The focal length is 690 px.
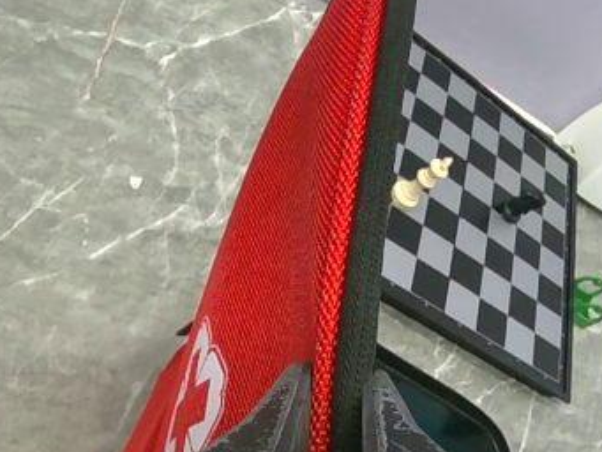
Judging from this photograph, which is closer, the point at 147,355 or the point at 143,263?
the point at 147,355

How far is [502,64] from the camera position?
30.67 inches

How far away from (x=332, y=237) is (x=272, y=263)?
2.8 cm

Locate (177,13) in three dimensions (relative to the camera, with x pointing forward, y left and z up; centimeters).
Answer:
(58.5, 9.7, 16.9)

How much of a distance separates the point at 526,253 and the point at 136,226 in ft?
1.240

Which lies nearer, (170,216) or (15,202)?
(15,202)

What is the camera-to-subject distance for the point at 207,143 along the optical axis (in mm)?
540

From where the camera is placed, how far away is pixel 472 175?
0.666 m

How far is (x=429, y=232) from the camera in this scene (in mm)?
597

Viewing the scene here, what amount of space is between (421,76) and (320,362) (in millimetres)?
599

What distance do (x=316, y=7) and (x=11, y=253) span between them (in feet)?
1.283

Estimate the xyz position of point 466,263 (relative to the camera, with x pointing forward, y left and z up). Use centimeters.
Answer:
(60.5, -14.8, -3.4)

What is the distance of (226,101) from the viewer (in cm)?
57.0

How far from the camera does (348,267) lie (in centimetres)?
13.9

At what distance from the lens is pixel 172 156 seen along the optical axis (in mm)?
517

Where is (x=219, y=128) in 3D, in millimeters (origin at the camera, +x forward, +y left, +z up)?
(553, 61, 74)

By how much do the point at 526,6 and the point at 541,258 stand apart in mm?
261

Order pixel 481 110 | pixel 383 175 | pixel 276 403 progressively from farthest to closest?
pixel 481 110
pixel 383 175
pixel 276 403

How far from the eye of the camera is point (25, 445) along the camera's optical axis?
378mm

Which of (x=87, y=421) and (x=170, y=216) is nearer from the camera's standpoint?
(x=87, y=421)

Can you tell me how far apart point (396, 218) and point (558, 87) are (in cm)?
33.7

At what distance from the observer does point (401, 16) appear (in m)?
0.176

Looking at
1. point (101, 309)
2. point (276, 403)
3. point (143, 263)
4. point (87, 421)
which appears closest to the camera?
point (276, 403)
